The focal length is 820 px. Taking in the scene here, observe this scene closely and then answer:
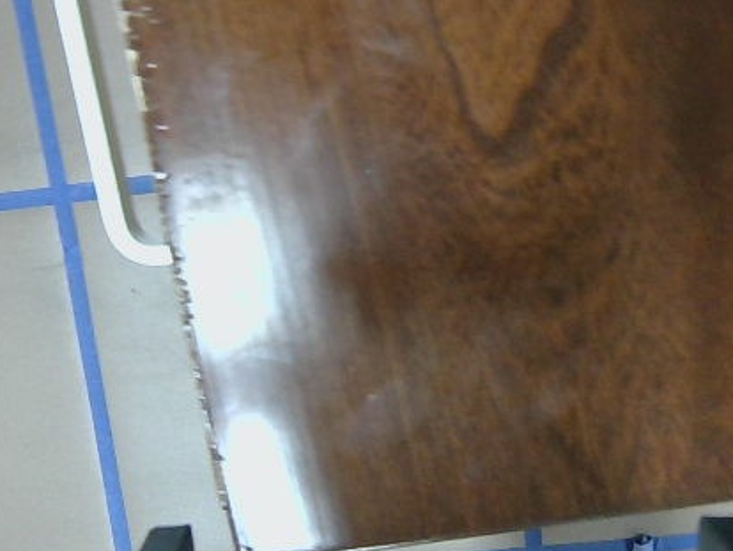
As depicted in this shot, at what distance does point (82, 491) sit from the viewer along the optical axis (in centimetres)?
48.9

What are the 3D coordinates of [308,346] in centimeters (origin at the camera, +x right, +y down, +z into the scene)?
(-1.7, 2.1, 24.9)

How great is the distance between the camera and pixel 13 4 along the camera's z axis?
440mm

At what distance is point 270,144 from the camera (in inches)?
9.35

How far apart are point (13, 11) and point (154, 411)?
0.234 metres

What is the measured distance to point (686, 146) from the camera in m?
0.231

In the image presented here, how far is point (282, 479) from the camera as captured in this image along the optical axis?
25.7cm

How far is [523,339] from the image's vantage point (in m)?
0.245

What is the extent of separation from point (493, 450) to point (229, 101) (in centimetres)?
13.1

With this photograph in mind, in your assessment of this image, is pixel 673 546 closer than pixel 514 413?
No

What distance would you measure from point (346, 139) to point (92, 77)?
0.361 ft

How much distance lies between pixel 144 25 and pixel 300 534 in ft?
0.526

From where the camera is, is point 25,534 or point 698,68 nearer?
point 698,68

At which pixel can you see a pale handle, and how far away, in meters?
(73, 46), 0.289 meters

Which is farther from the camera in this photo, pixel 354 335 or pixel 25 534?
pixel 25 534

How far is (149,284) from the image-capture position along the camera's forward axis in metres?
0.464

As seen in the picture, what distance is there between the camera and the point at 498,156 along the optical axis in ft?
0.771

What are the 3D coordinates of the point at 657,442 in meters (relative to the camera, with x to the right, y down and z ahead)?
(0.088, 0.050, 0.249)
